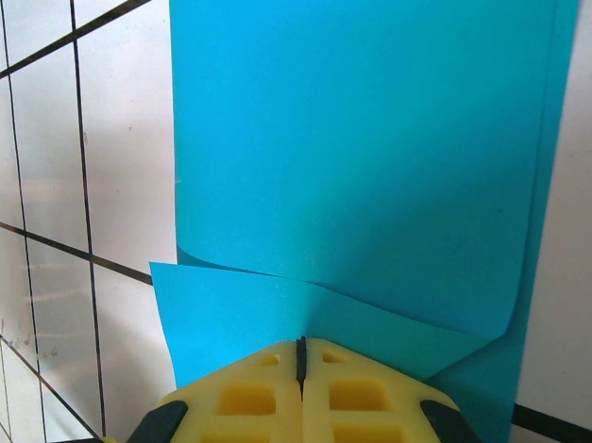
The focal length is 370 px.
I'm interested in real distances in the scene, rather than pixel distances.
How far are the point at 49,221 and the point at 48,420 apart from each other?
146 millimetres

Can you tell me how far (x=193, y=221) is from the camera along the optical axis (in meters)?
0.120

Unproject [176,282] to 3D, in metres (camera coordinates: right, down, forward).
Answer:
(-0.042, 0.021, 0.129)

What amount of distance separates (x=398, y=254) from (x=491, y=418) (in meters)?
0.035

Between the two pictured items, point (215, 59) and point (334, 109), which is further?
point (215, 59)

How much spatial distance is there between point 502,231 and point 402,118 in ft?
0.091

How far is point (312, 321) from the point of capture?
93mm

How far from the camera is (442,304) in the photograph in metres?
0.072

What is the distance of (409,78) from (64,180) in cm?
18.0

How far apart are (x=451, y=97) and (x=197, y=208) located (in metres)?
0.080

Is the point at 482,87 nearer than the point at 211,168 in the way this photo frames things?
Yes

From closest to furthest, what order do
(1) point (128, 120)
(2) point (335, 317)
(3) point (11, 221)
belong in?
(2) point (335, 317), (1) point (128, 120), (3) point (11, 221)

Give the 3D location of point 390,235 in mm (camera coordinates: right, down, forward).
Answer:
(20, 3, 77)

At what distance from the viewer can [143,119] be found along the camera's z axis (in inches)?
5.26

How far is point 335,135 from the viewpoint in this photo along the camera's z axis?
83 mm

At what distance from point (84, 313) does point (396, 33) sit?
19.3cm

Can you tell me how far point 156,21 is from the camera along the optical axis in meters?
0.122

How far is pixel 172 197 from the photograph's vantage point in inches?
5.00

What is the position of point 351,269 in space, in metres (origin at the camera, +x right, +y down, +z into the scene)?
(0.013, 0.011, 0.085)

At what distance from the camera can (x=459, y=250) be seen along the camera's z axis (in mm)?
69

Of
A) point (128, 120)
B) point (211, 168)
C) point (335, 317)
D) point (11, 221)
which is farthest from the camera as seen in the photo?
point (11, 221)

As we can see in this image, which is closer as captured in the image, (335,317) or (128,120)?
(335,317)

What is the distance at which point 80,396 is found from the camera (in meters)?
0.205
